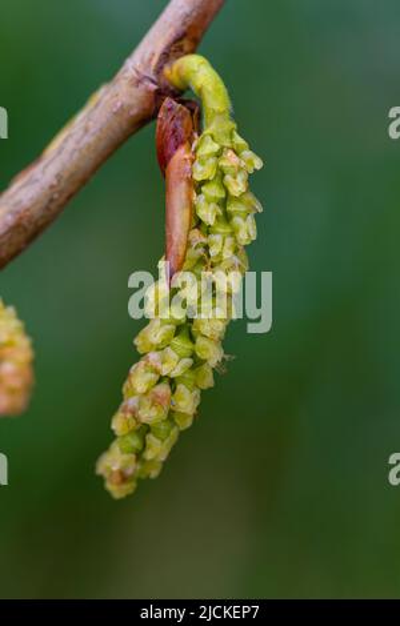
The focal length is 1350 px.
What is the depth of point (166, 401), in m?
0.160
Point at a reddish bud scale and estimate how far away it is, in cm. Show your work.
Pixel: (178, 175)
Edges: (171, 279), (178, 101)
Span in pixels = √((178 - 171)² + (279 - 101)²) = 178 px
True span ≈ 2.1 cm
Depth = focal length × true span / span in pixels = 1350 × 2.1 / 178 = 15.9 cm
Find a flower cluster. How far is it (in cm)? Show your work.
Pixel: (186, 332)
Edges: (130, 492), (218, 84)
Span in pixels = √((218 - 130)² + (492 - 84)²) = 417 px
True span ≈ 4.9 cm
Depth = focal length × true span / span in pixels = 1350 × 4.9 / 417 = 15.9 cm
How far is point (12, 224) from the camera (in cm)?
18.2
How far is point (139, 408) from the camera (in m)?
0.161
